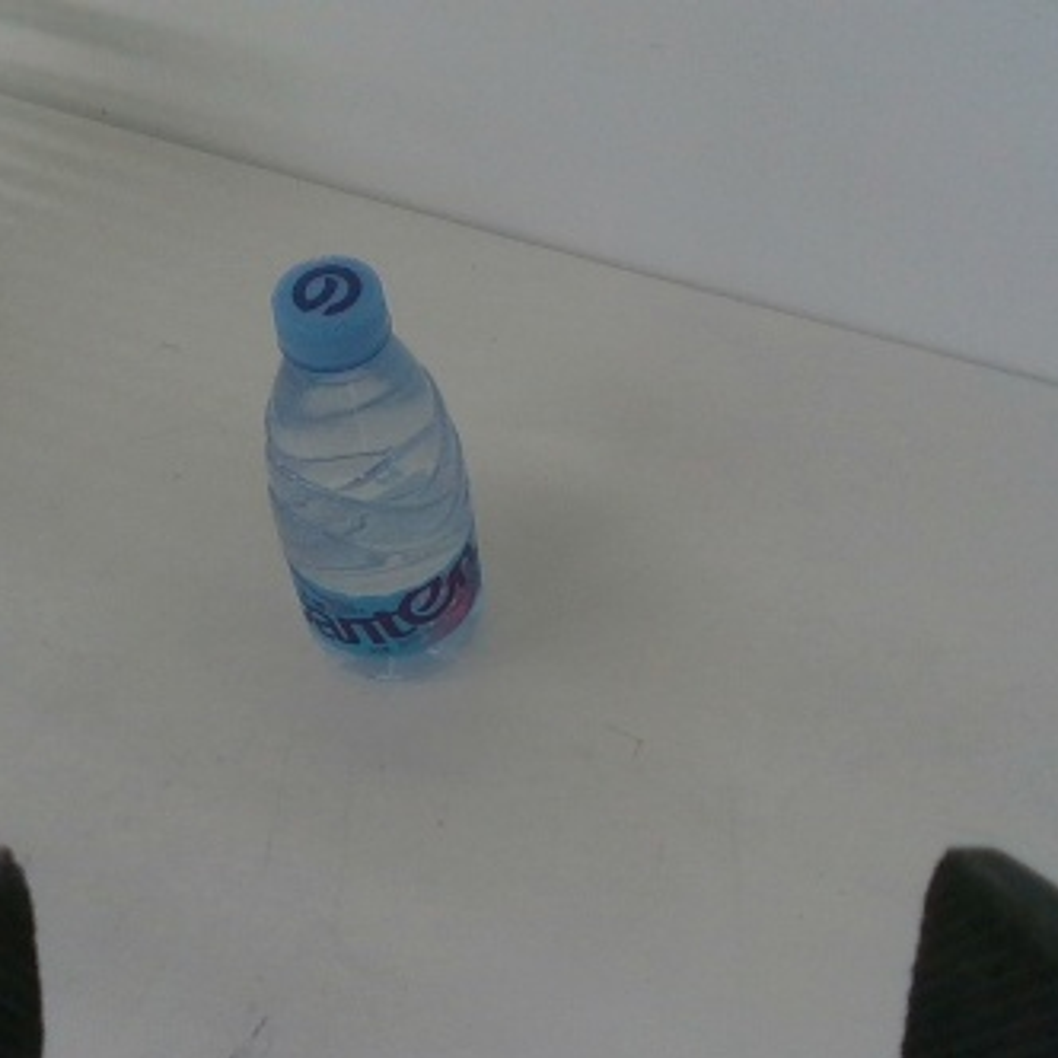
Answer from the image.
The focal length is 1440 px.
Q1. Any idea how wide the bottle at (371, 495) is? Tell me briefly.
A1. Around 6 centimetres, I'd say.

Q2. Say the depth of the blue cap at (326, 291). Answer in a sentence.
A2. I'd say 40 centimetres.

Q3. Tell me the width of the blue cap at (326, 291) in the real world. Tell me briefly.
A3. Somewhere near 3 centimetres.

Q4. Quick check: how far is the bottle at (371, 495) from the blue cap at (326, 291)? Answer in a sentence.
A4. The distance is about 7 centimetres.

